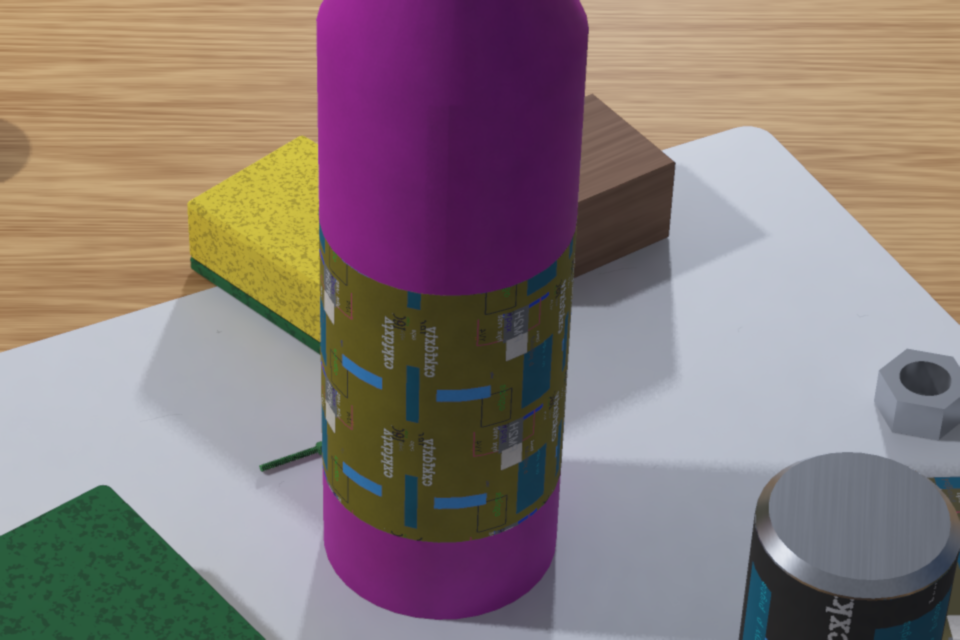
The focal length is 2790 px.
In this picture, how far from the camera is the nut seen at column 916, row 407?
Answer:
108.8 cm.
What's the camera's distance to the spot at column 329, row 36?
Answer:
88.3 cm.
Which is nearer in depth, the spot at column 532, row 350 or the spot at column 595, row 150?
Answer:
The spot at column 532, row 350.
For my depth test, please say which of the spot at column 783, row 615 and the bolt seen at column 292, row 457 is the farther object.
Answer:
The bolt seen at column 292, row 457.
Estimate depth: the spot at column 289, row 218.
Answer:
113.3 cm.
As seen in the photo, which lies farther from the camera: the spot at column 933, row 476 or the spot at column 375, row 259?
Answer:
The spot at column 933, row 476.
